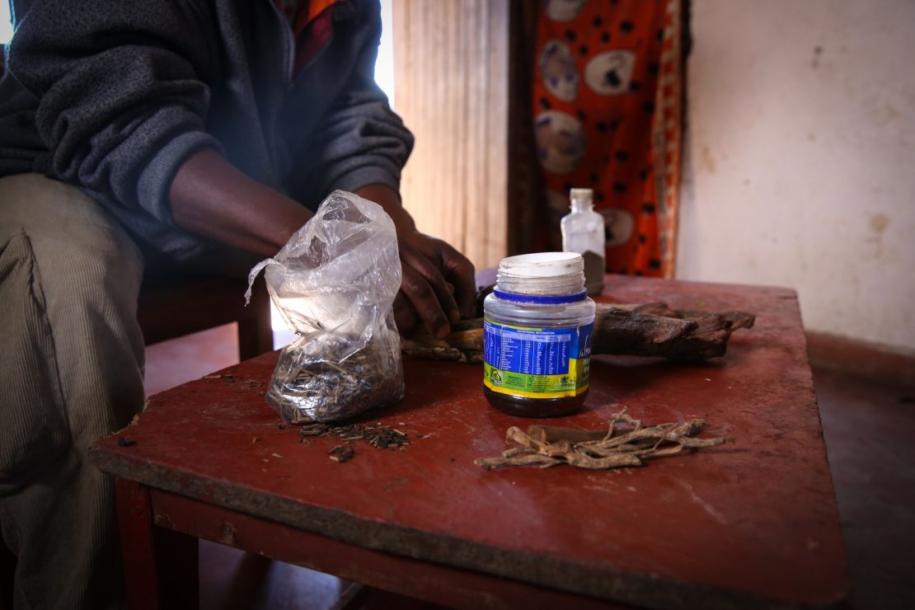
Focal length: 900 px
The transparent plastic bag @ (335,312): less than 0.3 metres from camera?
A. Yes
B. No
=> B
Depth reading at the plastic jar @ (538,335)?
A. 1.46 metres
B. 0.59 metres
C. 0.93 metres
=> B
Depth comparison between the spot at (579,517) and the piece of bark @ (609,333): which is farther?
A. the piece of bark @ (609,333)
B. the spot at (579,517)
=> A
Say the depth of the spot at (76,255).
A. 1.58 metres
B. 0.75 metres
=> B
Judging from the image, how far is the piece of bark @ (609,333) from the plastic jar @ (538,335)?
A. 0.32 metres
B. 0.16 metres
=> B
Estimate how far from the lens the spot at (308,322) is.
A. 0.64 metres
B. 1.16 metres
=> A
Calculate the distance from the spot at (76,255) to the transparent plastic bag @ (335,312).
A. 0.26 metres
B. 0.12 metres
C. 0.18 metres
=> A
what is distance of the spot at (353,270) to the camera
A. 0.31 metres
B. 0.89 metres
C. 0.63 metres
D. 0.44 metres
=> C
